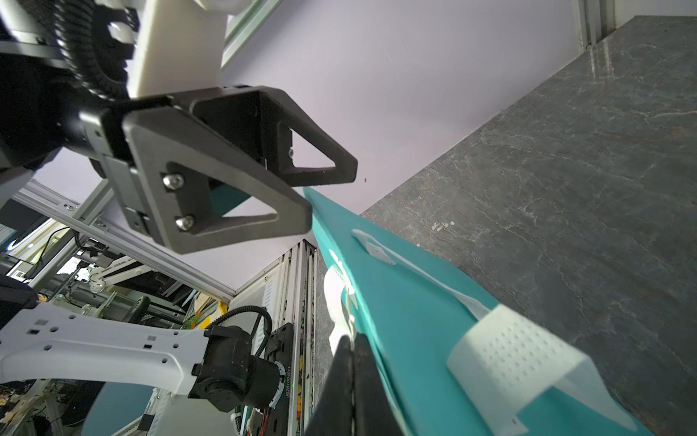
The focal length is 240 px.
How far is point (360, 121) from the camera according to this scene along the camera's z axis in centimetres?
48.0

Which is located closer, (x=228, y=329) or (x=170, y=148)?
(x=170, y=148)

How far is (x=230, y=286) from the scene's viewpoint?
0.750 m

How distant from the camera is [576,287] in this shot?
0.249 metres

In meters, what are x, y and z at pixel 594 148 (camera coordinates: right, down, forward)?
(0.316, -0.077, 0.315)

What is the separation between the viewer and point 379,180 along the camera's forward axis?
549 mm

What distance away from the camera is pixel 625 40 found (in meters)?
0.375

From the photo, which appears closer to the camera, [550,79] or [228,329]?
[228,329]

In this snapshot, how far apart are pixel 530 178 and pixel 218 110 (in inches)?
15.47

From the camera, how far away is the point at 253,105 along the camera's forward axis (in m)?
0.145

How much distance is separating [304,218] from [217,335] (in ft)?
1.204

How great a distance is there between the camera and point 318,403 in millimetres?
63

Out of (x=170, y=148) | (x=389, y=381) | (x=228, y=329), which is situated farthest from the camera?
(x=228, y=329)

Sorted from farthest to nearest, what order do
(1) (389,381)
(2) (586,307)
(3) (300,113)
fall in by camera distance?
(2) (586,307) > (3) (300,113) > (1) (389,381)

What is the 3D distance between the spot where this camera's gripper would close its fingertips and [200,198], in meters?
0.098

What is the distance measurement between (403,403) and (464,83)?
20.58 inches

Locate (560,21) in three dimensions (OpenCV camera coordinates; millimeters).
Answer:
(369, -312, 426)

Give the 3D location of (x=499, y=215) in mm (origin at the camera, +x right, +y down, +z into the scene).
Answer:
(212, 5, 347)

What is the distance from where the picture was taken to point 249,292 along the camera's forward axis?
0.696m

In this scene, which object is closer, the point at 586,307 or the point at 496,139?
the point at 586,307

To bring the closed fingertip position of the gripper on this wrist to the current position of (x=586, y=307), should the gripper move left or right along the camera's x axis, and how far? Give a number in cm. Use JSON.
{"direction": "right", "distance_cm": 22.8}

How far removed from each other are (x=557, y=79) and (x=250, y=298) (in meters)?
0.807

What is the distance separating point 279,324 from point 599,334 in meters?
0.499

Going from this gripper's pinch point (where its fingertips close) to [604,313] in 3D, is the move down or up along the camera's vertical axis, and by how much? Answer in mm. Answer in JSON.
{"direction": "down", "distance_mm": 37}

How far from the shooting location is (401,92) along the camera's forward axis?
46.1 cm

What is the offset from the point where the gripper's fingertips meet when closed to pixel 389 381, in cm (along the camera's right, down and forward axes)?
(1.1, -0.2, -2.0)

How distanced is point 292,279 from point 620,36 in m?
0.730
